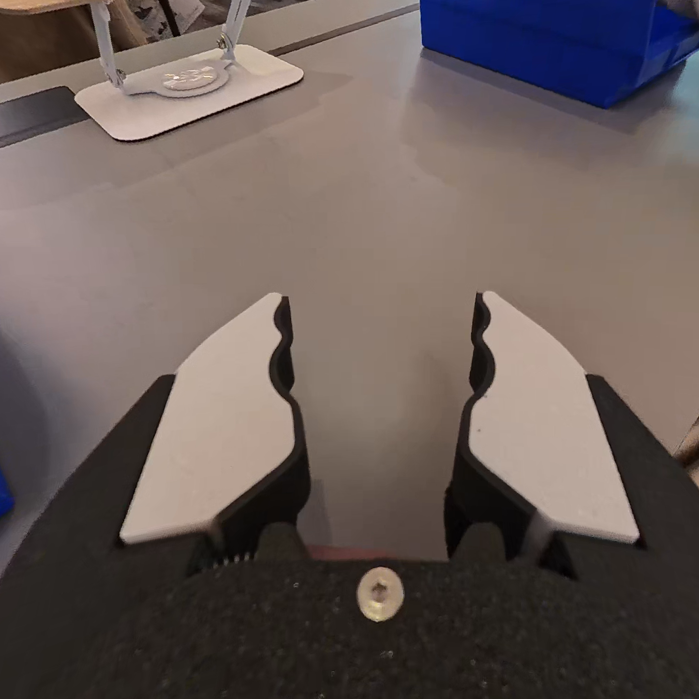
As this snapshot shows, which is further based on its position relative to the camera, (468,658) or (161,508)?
(161,508)

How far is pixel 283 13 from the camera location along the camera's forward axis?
23.56 inches

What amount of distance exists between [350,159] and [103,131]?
10.47 inches

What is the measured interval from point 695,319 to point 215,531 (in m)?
0.273

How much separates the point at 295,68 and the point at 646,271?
450 millimetres

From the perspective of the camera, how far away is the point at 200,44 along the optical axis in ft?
1.781

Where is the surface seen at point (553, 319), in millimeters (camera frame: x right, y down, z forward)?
(124, -18, 222)

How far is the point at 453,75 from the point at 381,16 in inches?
9.85

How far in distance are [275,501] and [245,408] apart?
0.068 feet

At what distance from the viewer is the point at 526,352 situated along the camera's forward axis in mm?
93

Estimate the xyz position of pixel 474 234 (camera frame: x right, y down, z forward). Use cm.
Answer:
(9.3, -8.5, 27.1)

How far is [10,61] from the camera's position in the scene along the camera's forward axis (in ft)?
4.289

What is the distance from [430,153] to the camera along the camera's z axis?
0.337 metres

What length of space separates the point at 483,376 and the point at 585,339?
15.8 centimetres

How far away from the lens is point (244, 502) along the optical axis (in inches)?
2.65

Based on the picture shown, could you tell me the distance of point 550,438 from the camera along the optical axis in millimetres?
72

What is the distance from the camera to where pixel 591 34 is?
12.54 inches

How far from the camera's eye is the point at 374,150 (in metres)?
0.346

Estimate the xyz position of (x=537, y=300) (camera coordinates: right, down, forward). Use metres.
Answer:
(0.119, -0.031, 0.231)
